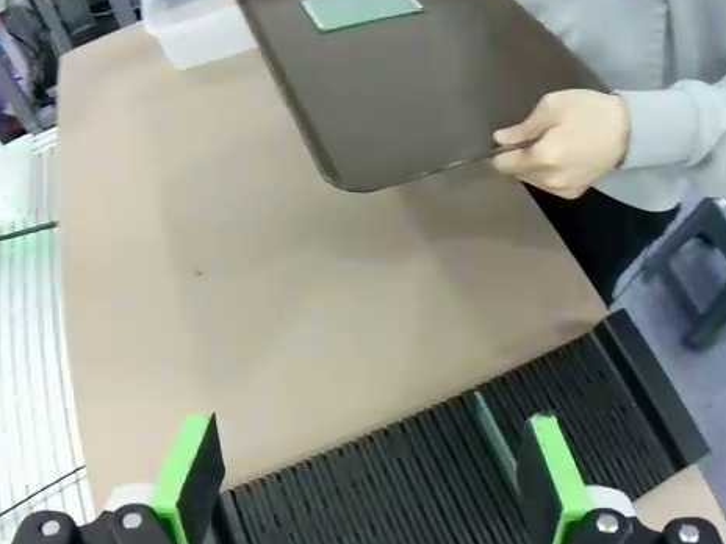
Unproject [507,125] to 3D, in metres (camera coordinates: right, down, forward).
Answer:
(0.128, -0.130, 0.474)

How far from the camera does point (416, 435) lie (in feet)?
1.70

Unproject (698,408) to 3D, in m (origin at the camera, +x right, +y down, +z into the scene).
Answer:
(0.947, 0.386, 1.352)

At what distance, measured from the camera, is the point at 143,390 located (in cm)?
58.1

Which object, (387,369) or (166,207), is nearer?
(387,369)

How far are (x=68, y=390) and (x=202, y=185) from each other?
0.36m

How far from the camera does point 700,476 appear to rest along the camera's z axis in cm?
47.1

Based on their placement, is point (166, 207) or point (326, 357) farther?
point (166, 207)

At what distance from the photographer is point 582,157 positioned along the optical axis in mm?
417

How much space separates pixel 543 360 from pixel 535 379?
2.2cm

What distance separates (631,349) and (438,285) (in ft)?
0.72

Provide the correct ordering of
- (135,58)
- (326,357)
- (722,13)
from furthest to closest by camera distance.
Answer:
1. (135,58)
2. (326,357)
3. (722,13)

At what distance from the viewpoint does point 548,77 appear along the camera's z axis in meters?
0.51

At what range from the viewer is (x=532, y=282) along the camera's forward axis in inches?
24.03

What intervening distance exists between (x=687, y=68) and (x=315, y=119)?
37.7cm

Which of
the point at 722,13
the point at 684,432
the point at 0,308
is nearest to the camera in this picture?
the point at 722,13

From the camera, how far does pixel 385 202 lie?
682 millimetres

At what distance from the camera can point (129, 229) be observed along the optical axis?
69.7cm

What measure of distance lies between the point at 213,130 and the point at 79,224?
0.773ft

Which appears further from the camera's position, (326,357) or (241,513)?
(326,357)

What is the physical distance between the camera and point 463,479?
0.49m

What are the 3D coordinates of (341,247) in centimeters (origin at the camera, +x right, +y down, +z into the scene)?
(-2.5, -2.8, 65.4)

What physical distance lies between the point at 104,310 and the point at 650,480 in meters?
0.64
